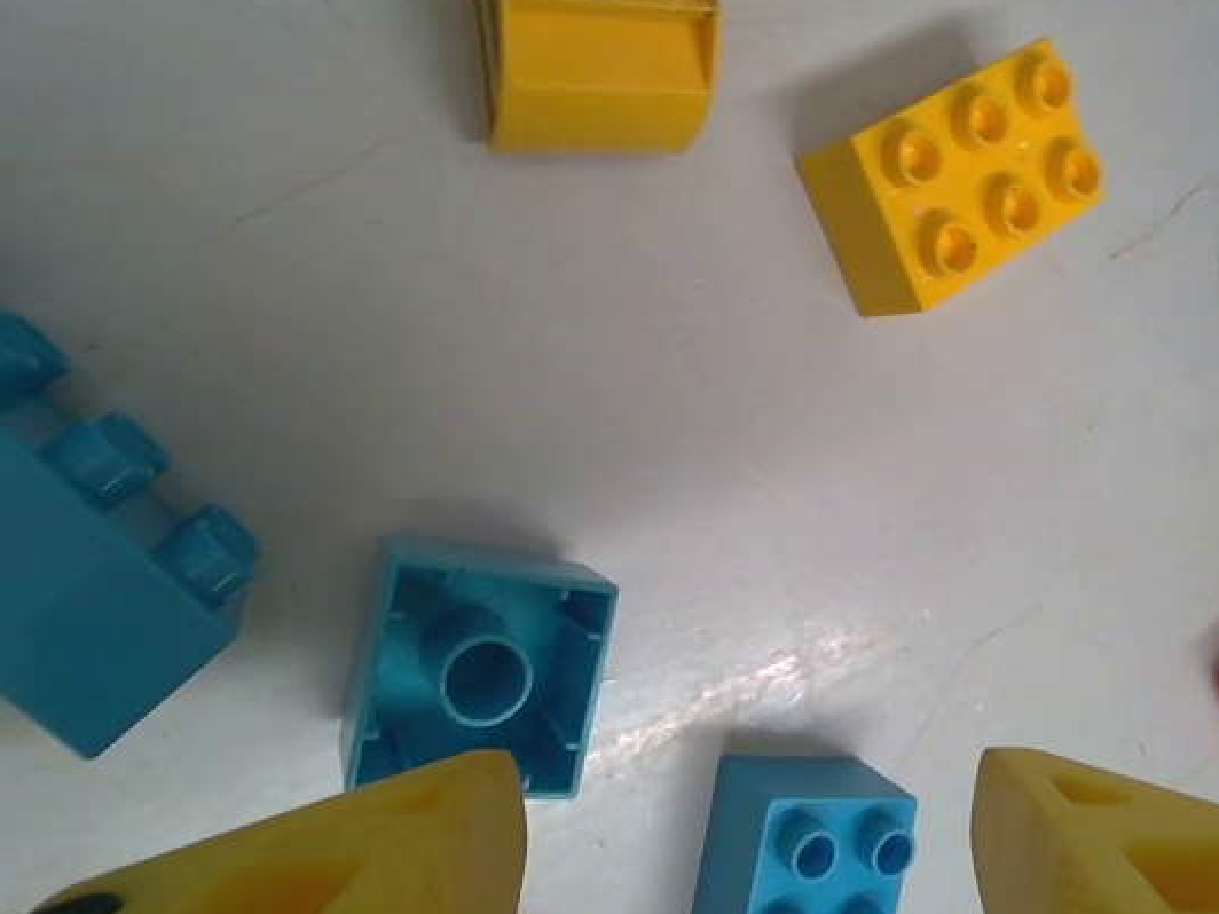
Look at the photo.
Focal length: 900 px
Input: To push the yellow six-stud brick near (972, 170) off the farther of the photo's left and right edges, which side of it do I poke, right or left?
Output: right
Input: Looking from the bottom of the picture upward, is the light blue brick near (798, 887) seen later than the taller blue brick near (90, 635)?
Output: no
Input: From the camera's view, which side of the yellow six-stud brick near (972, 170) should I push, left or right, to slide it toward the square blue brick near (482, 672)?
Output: right
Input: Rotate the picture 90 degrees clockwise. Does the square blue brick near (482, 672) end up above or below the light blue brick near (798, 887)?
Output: above
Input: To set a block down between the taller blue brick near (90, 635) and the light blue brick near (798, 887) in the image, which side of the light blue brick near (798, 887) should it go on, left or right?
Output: left
